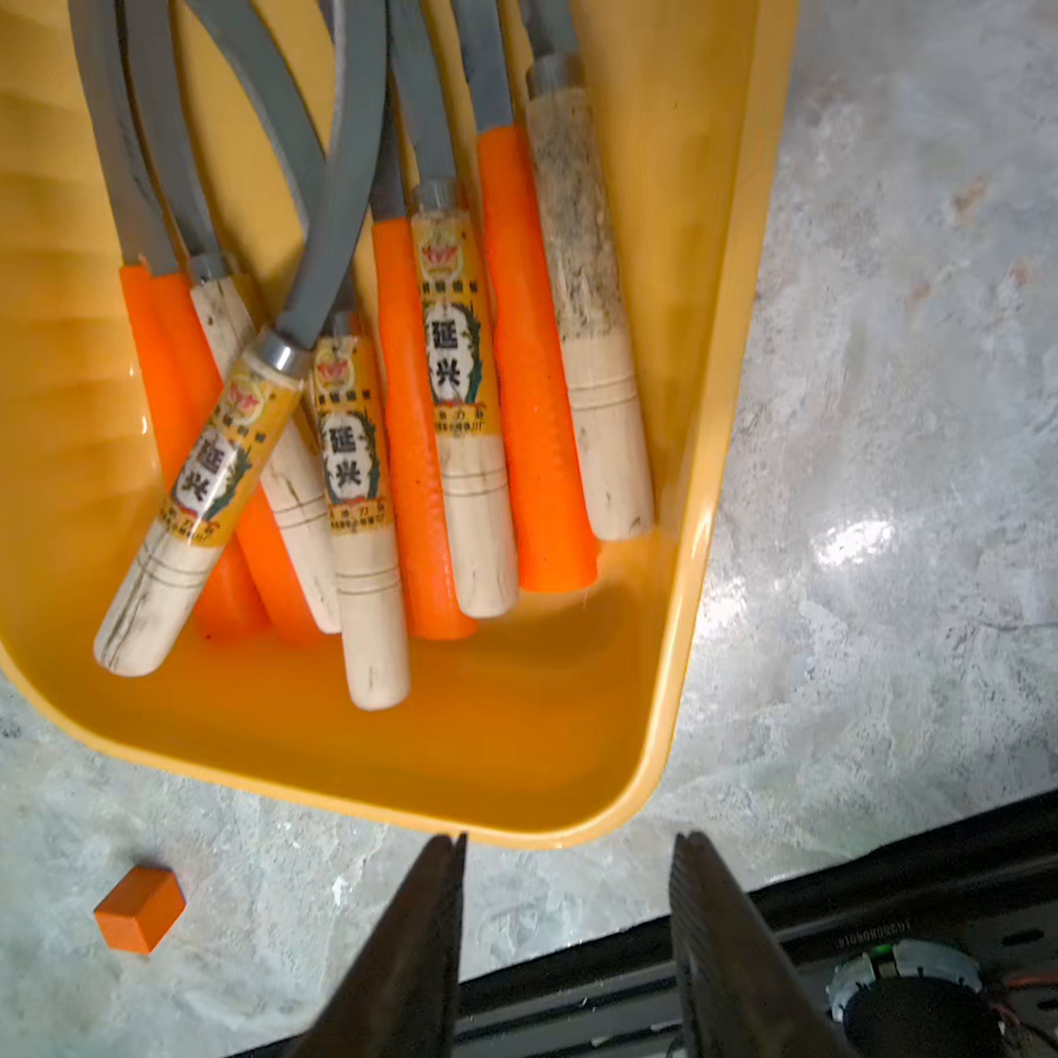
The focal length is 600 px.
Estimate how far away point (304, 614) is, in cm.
25.0
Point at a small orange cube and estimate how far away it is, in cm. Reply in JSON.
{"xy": [141, 906], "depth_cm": 34.4}
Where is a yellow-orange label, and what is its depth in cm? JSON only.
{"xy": [448, 256], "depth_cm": 18.6}
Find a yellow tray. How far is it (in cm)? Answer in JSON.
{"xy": [519, 751], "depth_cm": 22.2}
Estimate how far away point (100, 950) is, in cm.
40.9
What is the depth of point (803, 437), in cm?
21.0
